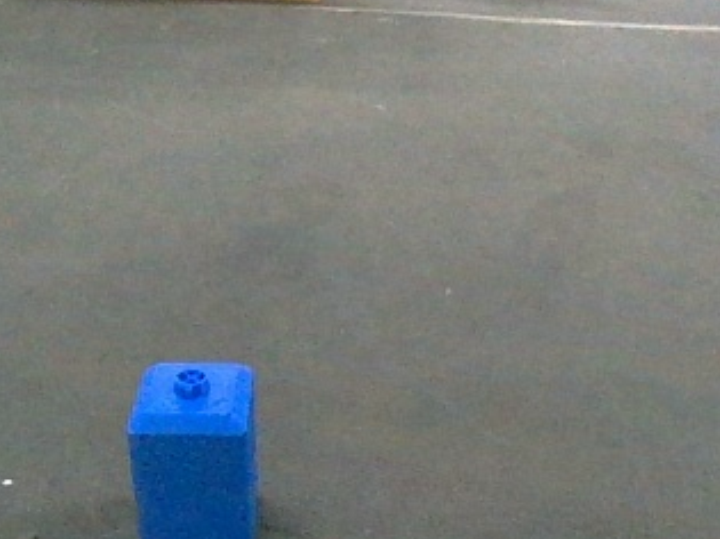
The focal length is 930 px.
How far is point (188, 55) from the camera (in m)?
1.117
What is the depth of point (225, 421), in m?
0.354
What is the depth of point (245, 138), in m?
0.863
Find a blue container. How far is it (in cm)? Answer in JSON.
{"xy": [190, 421], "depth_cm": 35.2}
